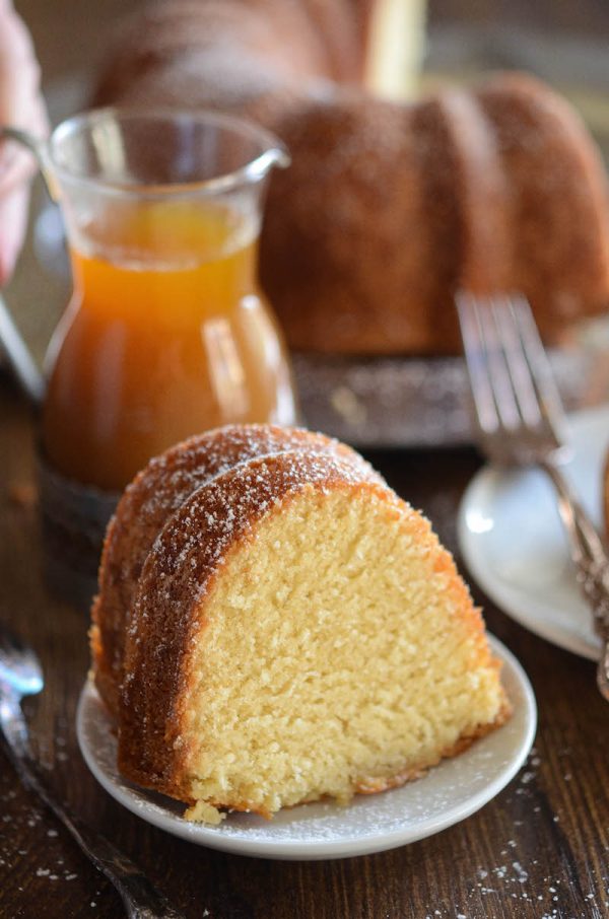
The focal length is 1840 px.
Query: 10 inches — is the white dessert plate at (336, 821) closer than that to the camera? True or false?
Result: False
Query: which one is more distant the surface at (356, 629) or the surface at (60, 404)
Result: The surface at (60, 404)
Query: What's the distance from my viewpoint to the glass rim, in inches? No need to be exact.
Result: 23 inches
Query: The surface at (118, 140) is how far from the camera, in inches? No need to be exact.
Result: 26 inches
